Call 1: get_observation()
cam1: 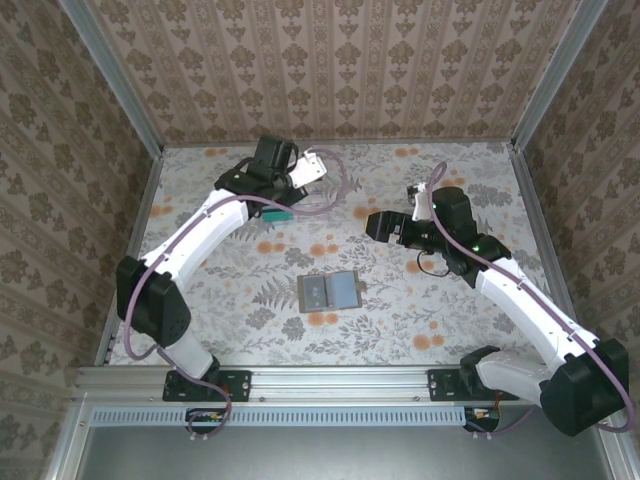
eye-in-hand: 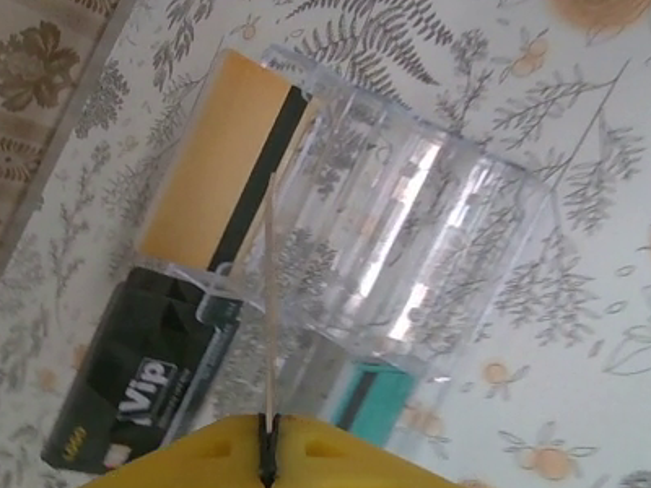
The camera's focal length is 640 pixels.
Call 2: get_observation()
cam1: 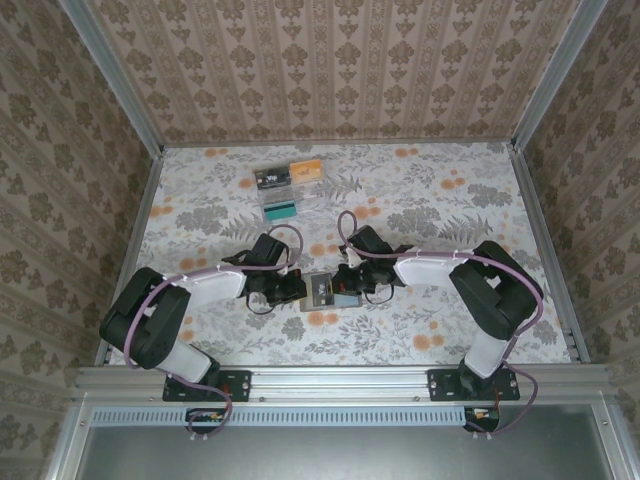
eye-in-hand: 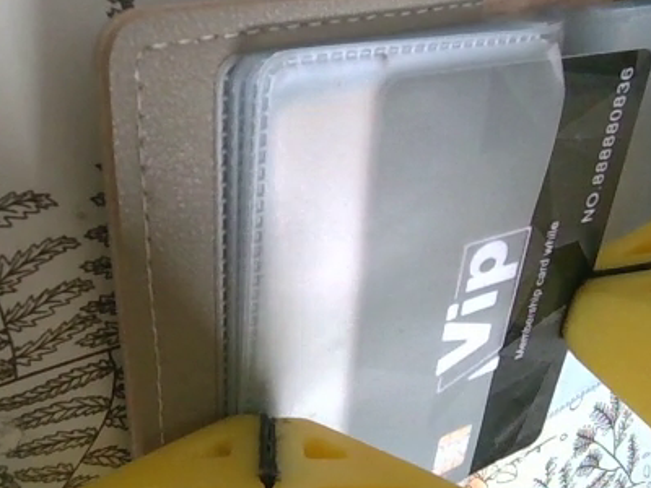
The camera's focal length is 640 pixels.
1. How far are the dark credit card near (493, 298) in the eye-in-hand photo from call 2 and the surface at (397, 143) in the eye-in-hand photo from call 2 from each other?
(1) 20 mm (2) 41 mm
2
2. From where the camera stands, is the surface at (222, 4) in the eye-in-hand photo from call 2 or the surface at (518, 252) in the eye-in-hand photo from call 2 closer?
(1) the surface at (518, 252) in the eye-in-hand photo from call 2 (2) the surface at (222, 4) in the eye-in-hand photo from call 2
2
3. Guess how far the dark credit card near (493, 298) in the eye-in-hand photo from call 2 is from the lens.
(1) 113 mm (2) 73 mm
1
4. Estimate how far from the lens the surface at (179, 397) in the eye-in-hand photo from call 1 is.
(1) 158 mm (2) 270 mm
2
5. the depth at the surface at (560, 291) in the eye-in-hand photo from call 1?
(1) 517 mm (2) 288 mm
2
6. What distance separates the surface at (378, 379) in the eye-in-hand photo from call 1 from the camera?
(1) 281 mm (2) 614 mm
1
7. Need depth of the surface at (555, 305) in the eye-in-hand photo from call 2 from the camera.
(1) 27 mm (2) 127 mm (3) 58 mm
2
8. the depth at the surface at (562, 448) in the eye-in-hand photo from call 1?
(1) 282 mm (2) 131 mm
1
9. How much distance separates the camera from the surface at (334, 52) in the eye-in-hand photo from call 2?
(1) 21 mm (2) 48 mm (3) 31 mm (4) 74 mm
4
